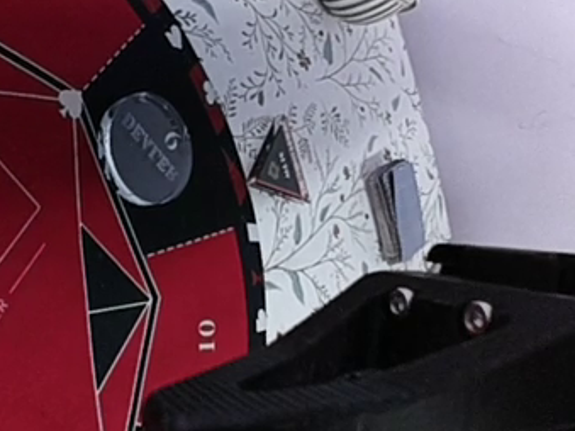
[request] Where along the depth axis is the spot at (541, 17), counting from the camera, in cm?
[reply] 64.1 cm
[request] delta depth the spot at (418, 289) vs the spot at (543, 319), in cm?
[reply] 3.2 cm
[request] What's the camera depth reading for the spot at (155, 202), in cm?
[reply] 29.8 cm
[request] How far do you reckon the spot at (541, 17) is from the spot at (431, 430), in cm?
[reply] 68.9 cm
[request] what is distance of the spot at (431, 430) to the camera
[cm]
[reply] 8.1 cm
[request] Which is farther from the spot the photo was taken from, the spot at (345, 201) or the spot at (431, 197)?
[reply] the spot at (431, 197)
